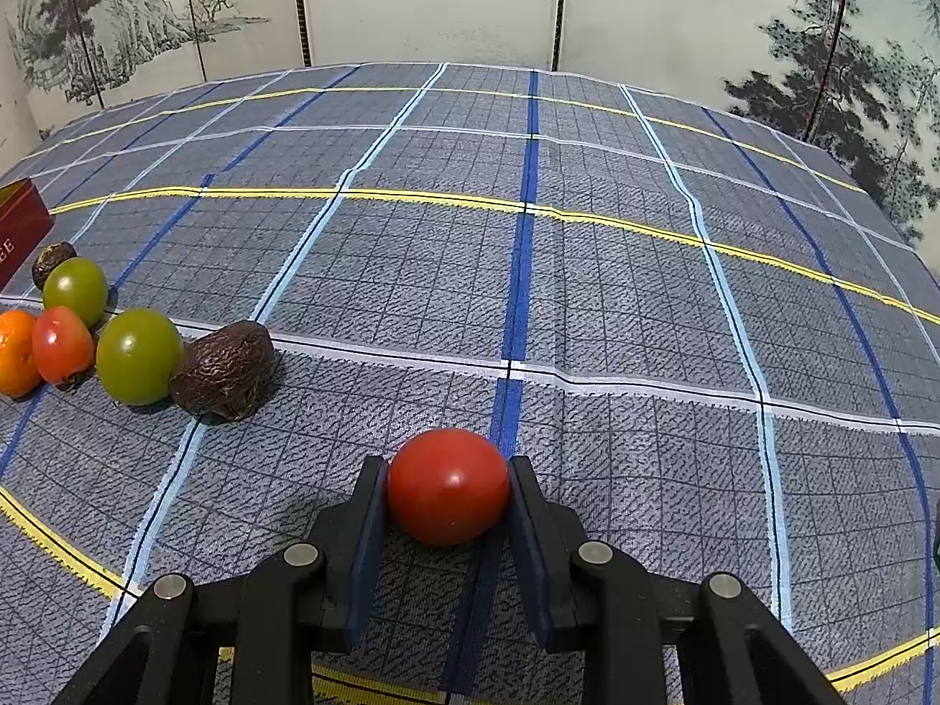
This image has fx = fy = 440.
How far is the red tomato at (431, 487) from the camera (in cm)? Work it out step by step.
Physical span ~ 3.0 cm
Edge pixels: (388, 487), (509, 487)
Apparent span = 509 - 388 = 121 px
Distance from the camera = focal length * physical span / apparent span = 440 * 3.0 / 121 = 10.9 cm
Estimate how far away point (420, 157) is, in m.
0.264
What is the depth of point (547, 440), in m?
0.136
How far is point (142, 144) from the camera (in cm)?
34.5
